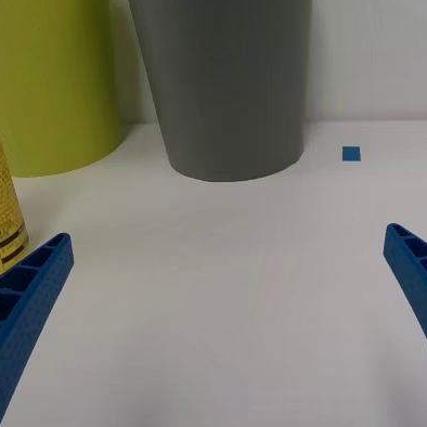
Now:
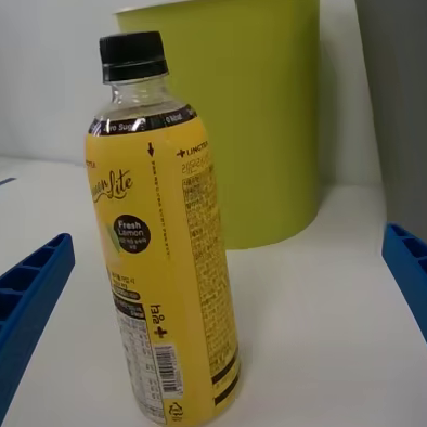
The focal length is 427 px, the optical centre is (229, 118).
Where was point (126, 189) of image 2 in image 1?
out of view
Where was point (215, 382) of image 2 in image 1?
[0, 247]
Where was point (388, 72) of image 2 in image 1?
[141, 26]
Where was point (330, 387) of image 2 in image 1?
[91, 244]
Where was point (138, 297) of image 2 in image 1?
out of view
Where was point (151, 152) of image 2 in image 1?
out of view
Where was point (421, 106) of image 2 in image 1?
[160, 50]
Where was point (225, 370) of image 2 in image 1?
[10, 239]
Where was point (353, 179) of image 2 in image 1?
[155, 117]
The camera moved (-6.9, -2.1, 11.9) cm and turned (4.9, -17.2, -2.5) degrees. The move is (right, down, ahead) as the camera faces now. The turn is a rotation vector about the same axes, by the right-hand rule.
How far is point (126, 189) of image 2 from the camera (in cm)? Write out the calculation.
Same point in image 1: out of view, so can't triangulate
Estimated depth ≈ 19.0 cm
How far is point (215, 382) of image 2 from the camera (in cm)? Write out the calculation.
Same point in image 1: (0, 247)
Lens distortion: small
Without the rotation = (0, 247) rotated by (-4.9, 17.2, 2.5) degrees = (137, 265)
Parallax in y = 265 - 382 = -117 px
Pixels from centre = 265 - 118 = 147 px
Depth = (focal length × move down - pixels from centre × move ahead) / parallax = (427 × (-2.1) - 147 × 11.9) / (-117) = (-896.7 - 1749.3) / (-117) = -2646 / (-117) = 22.6 cm
